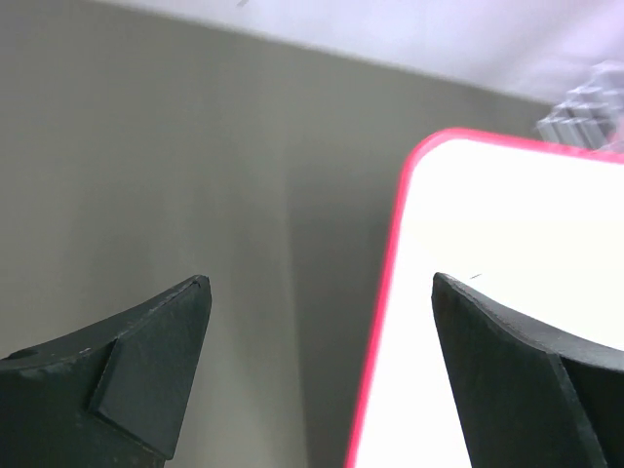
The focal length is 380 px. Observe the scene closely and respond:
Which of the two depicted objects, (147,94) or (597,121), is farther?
(597,121)

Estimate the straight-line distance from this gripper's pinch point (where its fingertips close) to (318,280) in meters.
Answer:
0.217

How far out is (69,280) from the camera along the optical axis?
0.290 metres

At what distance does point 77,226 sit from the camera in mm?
305

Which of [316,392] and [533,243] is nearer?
[533,243]

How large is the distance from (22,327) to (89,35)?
279mm

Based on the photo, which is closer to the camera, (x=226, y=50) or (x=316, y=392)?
(x=316, y=392)

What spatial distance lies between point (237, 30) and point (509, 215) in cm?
37.0

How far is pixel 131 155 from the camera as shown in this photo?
34.1 centimetres

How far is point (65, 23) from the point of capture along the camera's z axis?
363mm

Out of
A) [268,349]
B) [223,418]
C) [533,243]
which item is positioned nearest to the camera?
[533,243]

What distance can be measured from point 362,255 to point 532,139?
0.361 meters

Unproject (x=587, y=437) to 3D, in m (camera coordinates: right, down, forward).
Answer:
(0.045, 0.034, 0.062)

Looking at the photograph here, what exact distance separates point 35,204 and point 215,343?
18.2 centimetres

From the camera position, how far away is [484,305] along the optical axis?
0.348 feet

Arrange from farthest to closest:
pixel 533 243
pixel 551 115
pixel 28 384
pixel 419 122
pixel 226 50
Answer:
pixel 551 115
pixel 419 122
pixel 226 50
pixel 533 243
pixel 28 384

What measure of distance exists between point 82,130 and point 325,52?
0.292 m

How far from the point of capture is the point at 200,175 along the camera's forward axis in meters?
0.358

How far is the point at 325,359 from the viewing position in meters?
0.340

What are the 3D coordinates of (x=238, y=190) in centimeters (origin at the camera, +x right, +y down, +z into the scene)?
(-7.6, -4.2, 36.7)

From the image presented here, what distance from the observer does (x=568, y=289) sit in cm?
26.3

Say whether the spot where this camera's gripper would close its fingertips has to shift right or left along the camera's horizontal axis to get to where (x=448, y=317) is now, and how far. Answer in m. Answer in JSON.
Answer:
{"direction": "right", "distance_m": 0.044}

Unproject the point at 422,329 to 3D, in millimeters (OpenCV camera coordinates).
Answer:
(63, 56, 227)

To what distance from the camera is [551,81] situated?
56.6 centimetres

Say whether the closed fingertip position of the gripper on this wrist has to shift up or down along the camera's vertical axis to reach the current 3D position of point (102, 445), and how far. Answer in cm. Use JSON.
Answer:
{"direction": "down", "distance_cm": 2.5}

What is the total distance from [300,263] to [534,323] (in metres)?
0.279

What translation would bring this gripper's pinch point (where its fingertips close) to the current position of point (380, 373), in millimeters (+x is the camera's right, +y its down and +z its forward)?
(37, 64, 77)
